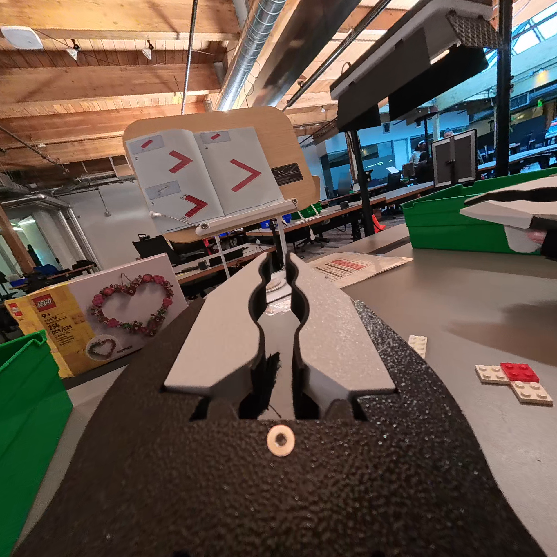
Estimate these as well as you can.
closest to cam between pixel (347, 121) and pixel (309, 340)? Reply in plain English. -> Pixel (309, 340), by the look of it.
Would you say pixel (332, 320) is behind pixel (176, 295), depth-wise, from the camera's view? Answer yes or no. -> no
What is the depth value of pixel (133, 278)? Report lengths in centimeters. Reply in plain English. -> Somewhere near 37.9 cm.
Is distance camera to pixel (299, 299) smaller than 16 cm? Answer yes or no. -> yes
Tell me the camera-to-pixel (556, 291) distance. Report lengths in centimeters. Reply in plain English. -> The depth is 26.3 cm.
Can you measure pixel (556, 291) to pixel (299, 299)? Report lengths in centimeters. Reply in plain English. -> Roughly 34.4 cm in a straight line.
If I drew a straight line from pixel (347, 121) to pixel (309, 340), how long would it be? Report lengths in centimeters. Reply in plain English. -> That's roughly 67.5 cm.
